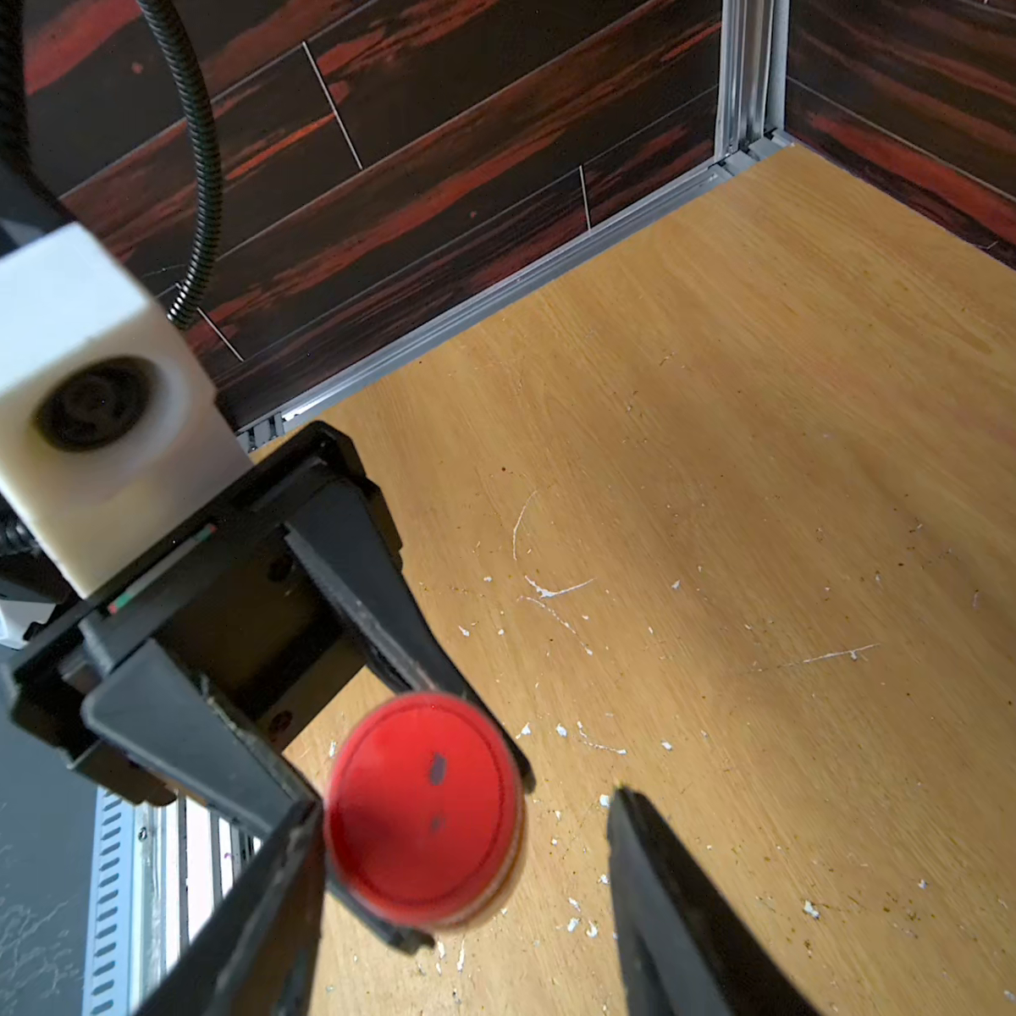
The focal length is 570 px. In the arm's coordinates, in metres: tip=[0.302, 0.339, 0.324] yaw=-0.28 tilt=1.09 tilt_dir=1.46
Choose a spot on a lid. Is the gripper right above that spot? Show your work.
Lid: at (422, 810)
Where the gripper would land: (457, 827)
Error right in the picture ≈ -0.005 m
Error up in the picture ≈ 0.002 m
Picture right, in the arm's axes = (cos(yaw), sin(yaw)) = (cos(-0.28), sin(-0.28)) = (0.961, -0.276)
Picture up, in the arm's axes = (-sin(yaw), cos(yaw)) = (0.276, 0.961)
Move = error right × picture right + error up × picture up = -0.005 × (0.961, -0.276) + 0.002 × (0.276, 0.961) = (-0.004, 0.003) m
New position = tip + move = (0.302, 0.339) + (-0.004, 0.003) = (0.298, 0.342) m
Length of the move = √((-0.004)² + 0.003²) = 0.005 m
Lined up (within 0.02 m)? 0.005 < 0.02, so yes
